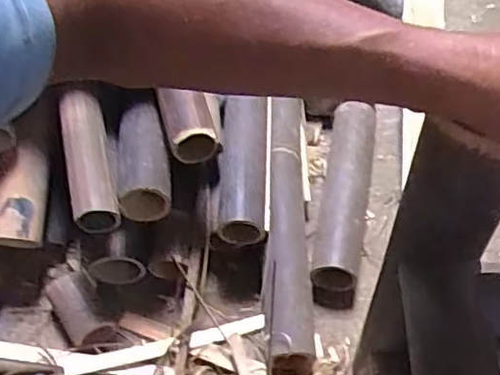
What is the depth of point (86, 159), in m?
0.713
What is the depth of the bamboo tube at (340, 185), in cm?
89.5
